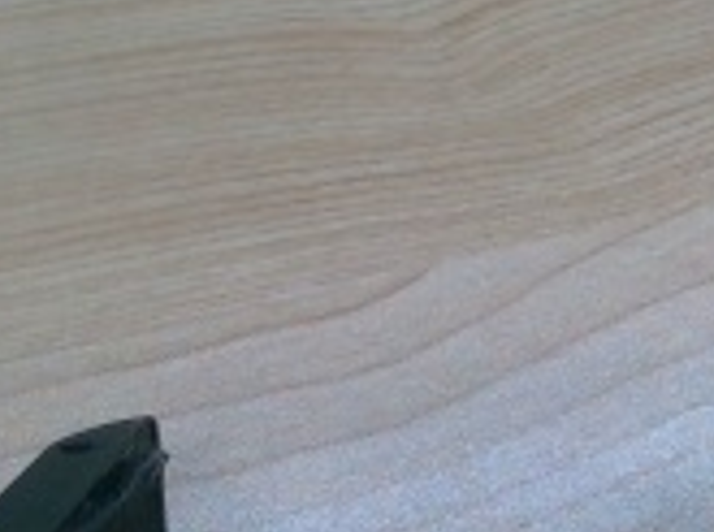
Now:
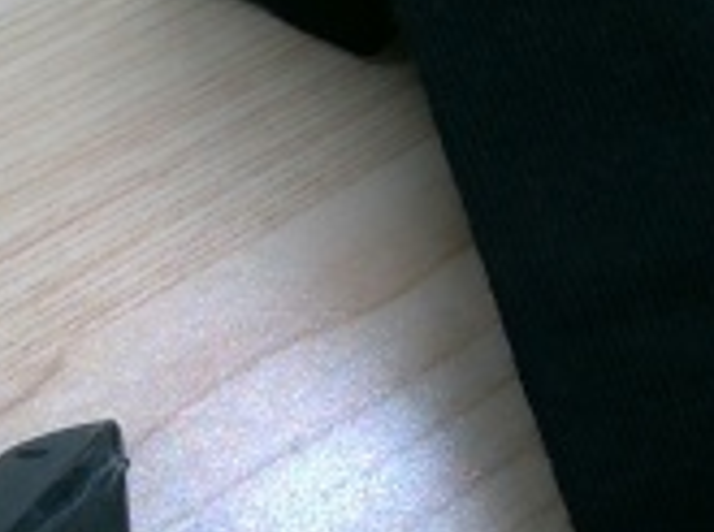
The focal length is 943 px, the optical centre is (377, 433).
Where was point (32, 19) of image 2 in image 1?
out of view
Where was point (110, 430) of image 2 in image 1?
on the gripper
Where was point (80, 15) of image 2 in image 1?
out of view
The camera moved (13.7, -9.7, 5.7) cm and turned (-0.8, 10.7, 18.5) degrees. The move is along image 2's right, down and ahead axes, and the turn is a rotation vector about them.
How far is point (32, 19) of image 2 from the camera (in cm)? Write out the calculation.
Match in image 1: out of view, so can't triangulate
Depth ≈ 15.1 cm
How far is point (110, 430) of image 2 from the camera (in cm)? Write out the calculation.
Match in image 1: it moves with the camera, so can't triangulate
Depth ≈ 9.1 cm
